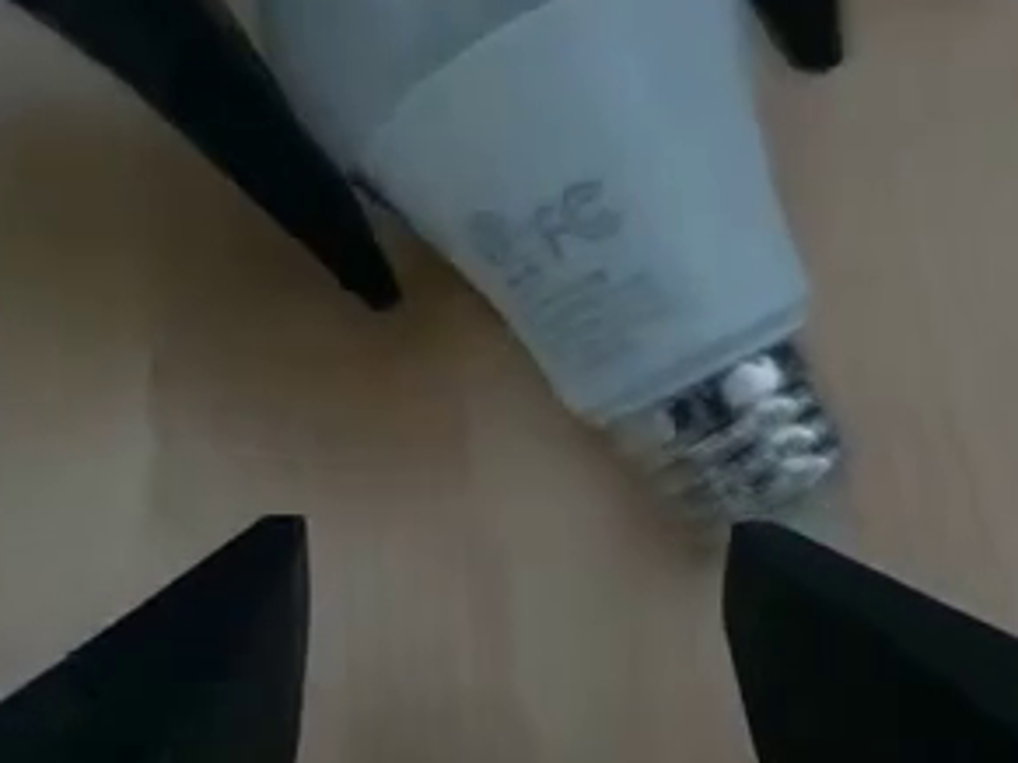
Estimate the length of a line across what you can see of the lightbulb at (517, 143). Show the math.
Real size ≈ 4.7 cm
Opposite edges: (353, 175), (755, 98)
Size in the image = sqrt((755 - 353)^2 + (175 - 98)^2) = 409 px
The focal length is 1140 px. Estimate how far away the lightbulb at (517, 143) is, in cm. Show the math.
Distance from the camera = focal length * real size / size in the image = 1140 * 4.7 / 409 = 13.1 cm
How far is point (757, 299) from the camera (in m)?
0.128
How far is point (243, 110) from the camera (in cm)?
13.0
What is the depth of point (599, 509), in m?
0.153
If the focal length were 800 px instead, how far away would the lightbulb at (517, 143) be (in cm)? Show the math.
Distance from the camera = focal length * real size / size in the image = 800 * 4.7 / 409 = 9.2 cm
